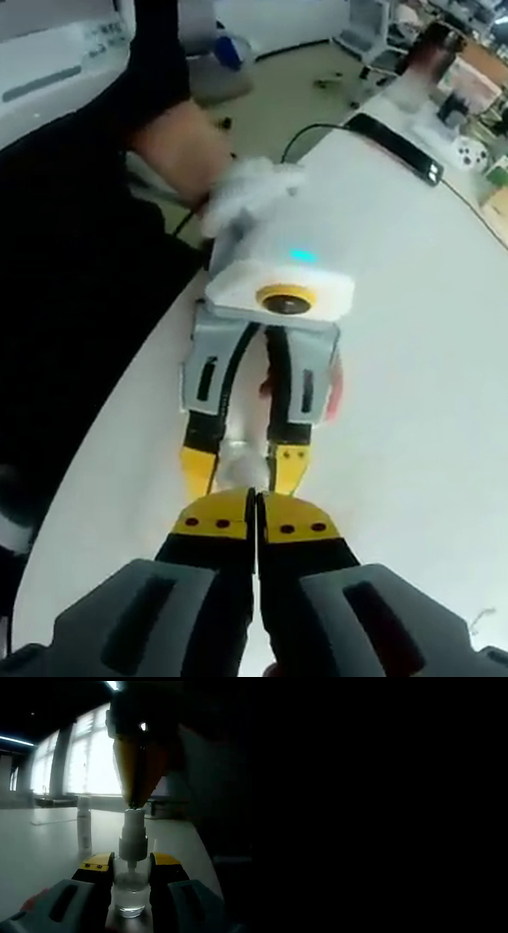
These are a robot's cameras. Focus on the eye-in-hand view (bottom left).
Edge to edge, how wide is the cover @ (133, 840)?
1.8 centimetres
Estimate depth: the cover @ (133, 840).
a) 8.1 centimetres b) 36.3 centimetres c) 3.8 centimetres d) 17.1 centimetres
a) 8.1 centimetres
